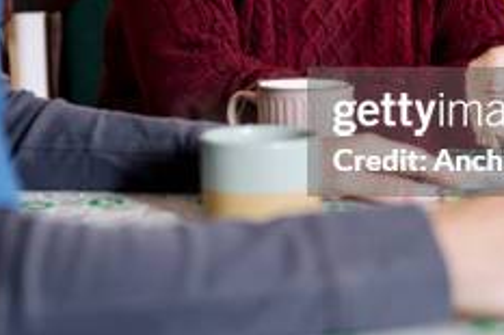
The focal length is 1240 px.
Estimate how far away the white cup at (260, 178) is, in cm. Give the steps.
Opposite edges: (200, 178), (319, 178)
True size ≈ 8.9 cm
Size in the image = 319 - 200 = 119 px
Distance = focal length * true size / size in the image = 1240 * 8.9 / 119 = 92.7 cm
